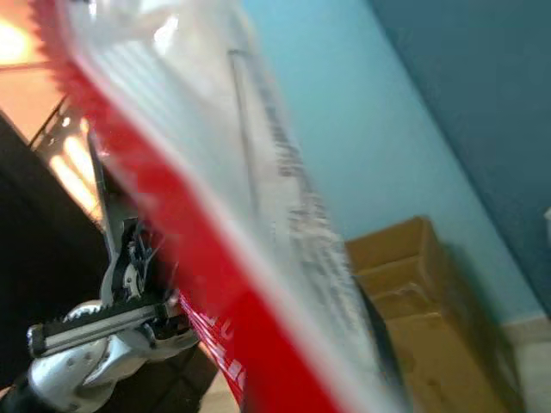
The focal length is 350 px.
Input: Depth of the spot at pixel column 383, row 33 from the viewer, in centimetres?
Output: 75.9 centimetres
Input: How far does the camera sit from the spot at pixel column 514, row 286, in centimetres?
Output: 86.4 centimetres
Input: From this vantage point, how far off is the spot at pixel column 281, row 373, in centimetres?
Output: 11.0 centimetres
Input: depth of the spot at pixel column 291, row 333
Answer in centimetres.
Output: 10.8 centimetres
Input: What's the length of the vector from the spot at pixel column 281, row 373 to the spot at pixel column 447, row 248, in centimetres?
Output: 88.3 centimetres
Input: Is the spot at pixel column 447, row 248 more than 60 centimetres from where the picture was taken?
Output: Yes
